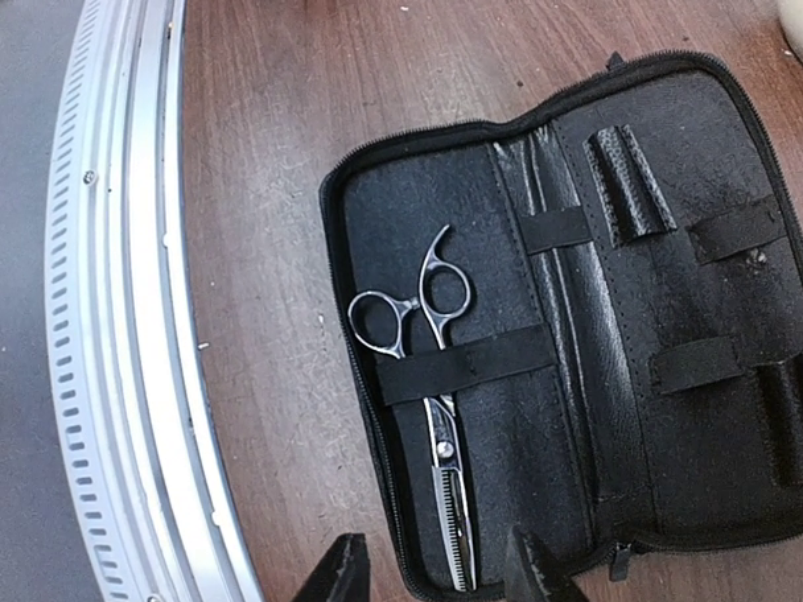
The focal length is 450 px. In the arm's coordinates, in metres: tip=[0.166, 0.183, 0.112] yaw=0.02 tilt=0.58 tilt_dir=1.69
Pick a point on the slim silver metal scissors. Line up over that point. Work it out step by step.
Slim silver metal scissors: pixel (447, 468)
Where the gripper would land: (450, 477)
Offset right in the image ≈ -0.002 m
Offset up in the image ≈ 0.004 m
Image right, in the arm's axes = (cos(yaw), sin(yaw)) = (cos(0.02), sin(0.02)) = (1.000, 0.020)
Image up, in the arm's axes = (-sin(yaw), cos(yaw)) = (-0.020, 1.000)
Move = offset right * image right + offset up * image up = -0.002 * (1.000, 0.020) + 0.004 * (-0.020, 1.000) = (-0.002, 0.004) m
Goal = tip + move = (0.166, 0.183) + (-0.002, 0.004) = (0.164, 0.187) m
Distance to move = sqrt((-0.002)^2 + 0.004^2) = 0.004 m
Already lined up (within 0.02 m)? 0.004 < 0.02, so yes
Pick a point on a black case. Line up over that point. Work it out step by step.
Black case: pixel (638, 368)
Where the gripper would land: (450, 477)
Offset right in the image ≈ 0.083 m
Offset up in the image ≈ 0.043 m
Image right, in the arm's axes = (cos(yaw), sin(yaw)) = (cos(0.02), sin(0.02)) = (1.000, 0.020)
Image up, in the arm's axes = (-sin(yaw), cos(yaw)) = (-0.020, 1.000)
Move = offset right * image right + offset up * image up = 0.083 * (1.000, 0.020) + 0.043 * (-0.020, 1.000) = (0.082, 0.045) m
Goal = tip + move = (0.166, 0.183) + (0.082, 0.045) = (0.248, 0.228) m
Distance to move = sqrt(0.082^2 + 0.045^2) = 0.094 m
Already lined up (within 0.02 m)? 0.094 >= 0.02, so no
